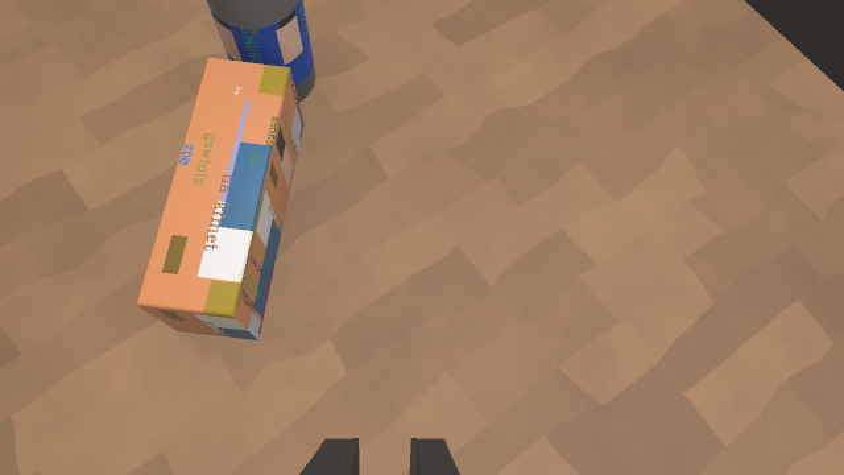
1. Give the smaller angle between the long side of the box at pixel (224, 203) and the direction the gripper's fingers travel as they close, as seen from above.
approximately 84 degrees
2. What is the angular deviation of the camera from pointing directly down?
approximately 21 degrees
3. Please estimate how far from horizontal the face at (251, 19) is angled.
approximately 90 degrees
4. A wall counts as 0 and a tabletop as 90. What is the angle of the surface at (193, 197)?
approximately 90 degrees
